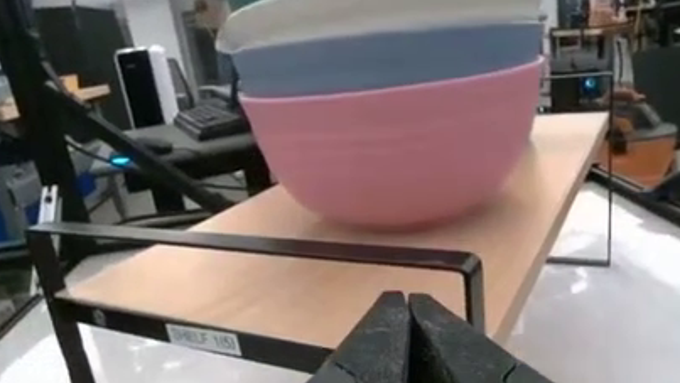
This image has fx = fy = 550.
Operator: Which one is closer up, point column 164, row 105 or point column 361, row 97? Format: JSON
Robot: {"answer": "point column 361, row 97"}
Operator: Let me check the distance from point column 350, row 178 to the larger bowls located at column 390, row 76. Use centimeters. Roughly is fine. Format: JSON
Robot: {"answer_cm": 5}
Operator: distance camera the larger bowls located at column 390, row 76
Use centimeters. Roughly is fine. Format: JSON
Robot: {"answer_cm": 22}
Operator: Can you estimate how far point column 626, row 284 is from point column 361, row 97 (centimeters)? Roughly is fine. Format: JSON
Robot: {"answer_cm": 40}
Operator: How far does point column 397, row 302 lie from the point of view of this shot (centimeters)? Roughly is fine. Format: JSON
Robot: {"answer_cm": 10}
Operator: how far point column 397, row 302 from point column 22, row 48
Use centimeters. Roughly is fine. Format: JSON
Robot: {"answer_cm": 71}
